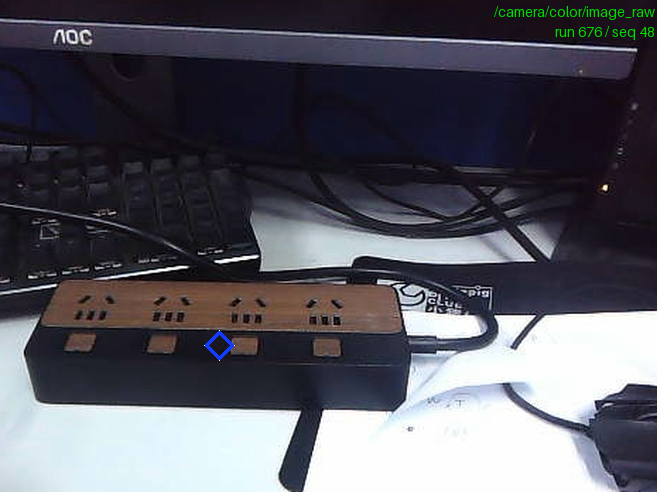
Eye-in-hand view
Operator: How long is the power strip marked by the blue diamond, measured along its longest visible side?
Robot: Approx. 19.3 cm
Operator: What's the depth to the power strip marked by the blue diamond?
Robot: Approx. 32.6 cm
